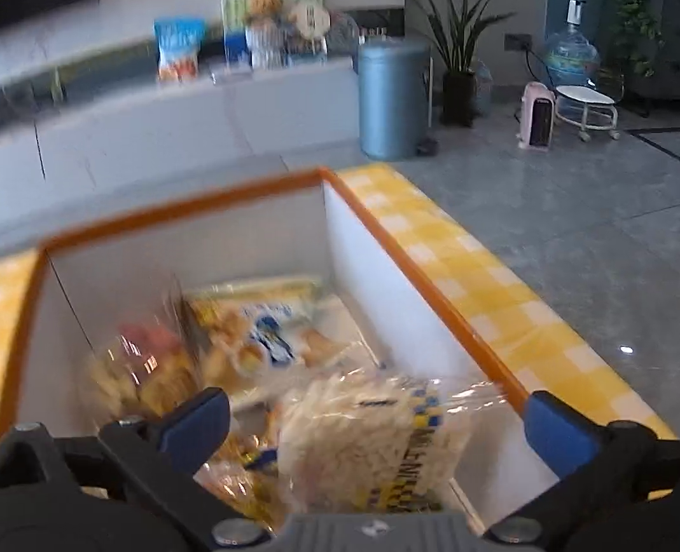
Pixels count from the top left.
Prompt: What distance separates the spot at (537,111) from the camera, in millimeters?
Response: 1520 millimeters

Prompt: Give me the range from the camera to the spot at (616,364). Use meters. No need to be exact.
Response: 0.79 meters

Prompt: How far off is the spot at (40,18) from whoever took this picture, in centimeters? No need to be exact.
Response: 130 centimeters

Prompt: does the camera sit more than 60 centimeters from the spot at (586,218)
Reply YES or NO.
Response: YES

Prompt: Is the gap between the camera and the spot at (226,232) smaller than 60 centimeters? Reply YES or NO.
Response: YES

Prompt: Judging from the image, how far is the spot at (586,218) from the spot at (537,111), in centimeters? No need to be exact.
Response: 52 centimeters

